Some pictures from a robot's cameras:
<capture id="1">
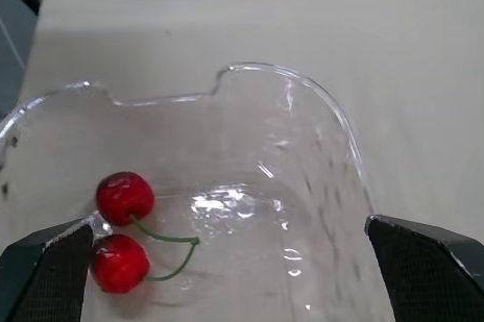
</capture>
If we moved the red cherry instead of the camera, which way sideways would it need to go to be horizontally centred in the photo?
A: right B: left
A
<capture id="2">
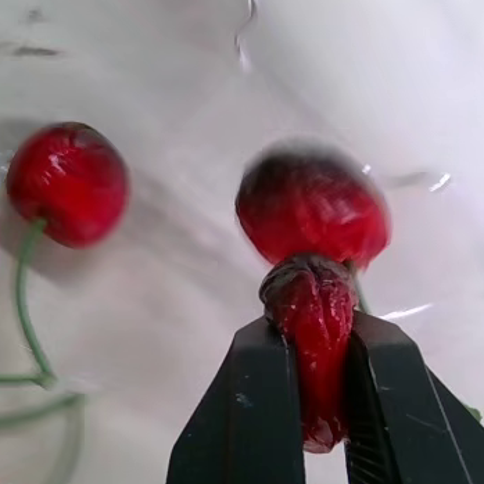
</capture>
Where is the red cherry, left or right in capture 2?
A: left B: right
A
